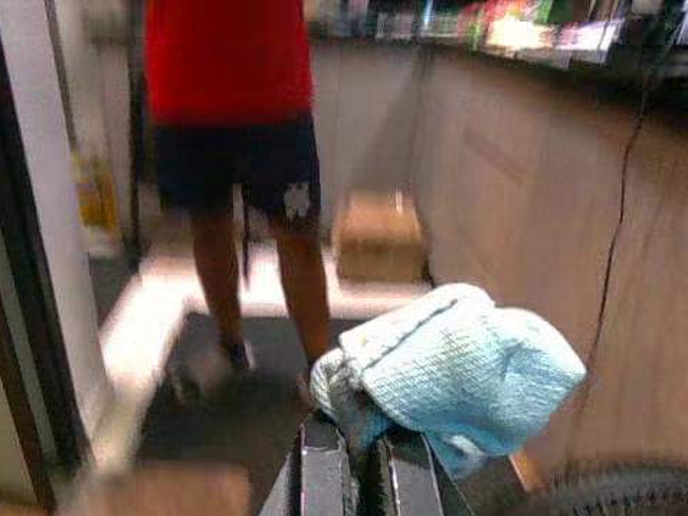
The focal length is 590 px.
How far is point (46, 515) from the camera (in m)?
1.108
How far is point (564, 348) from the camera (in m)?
0.091
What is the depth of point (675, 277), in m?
0.777
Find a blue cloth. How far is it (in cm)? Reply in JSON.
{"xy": [472, 374], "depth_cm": 8.4}
